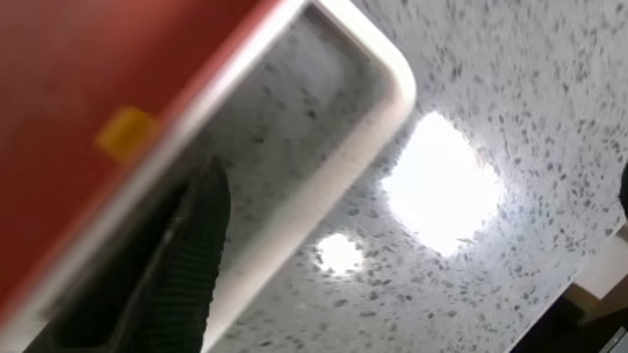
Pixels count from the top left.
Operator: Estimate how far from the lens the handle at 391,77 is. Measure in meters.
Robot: approx. 0.17 meters
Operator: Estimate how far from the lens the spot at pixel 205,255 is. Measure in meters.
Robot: approx. 0.12 meters
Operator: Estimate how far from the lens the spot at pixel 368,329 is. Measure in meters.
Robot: approx. 0.22 meters
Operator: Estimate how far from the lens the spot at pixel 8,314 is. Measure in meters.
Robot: approx. 0.14 meters
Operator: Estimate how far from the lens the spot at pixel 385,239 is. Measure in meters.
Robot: approx. 0.21 meters
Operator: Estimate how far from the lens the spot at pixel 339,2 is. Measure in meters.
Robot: approx. 0.16 meters
